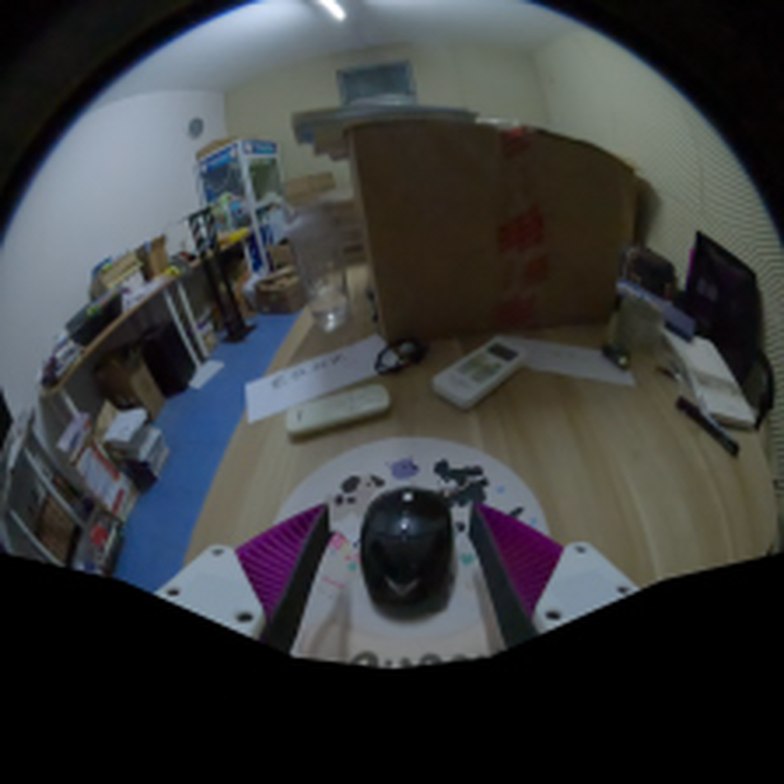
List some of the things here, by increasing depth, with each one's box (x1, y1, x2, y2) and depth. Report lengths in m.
- black computer mouse: [360, 486, 455, 616]; 0.168 m
- cardboard box: [350, 119, 637, 343]; 0.340 m
- white remote control: [287, 385, 388, 434]; 0.345 m
- white remote control: [430, 336, 525, 410]; 0.357 m
- white paper sheet: [514, 340, 637, 385]; 0.384 m
- white paper sheet: [245, 336, 385, 424]; 0.403 m
- cardboard box: [136, 234, 172, 280]; 1.588 m
- cardboard box: [256, 270, 304, 315]; 2.288 m
- cardboard box: [284, 172, 336, 206]; 2.591 m
- cardboard box: [266, 242, 294, 270]; 2.634 m

